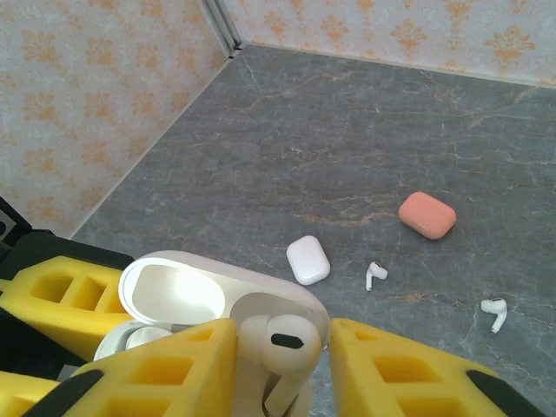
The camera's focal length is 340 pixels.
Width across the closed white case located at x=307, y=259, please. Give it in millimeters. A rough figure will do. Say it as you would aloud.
forty-three millimetres

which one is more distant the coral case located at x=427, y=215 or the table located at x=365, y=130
the table

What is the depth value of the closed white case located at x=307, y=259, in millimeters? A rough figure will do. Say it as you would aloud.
four hundred thirteen millimetres

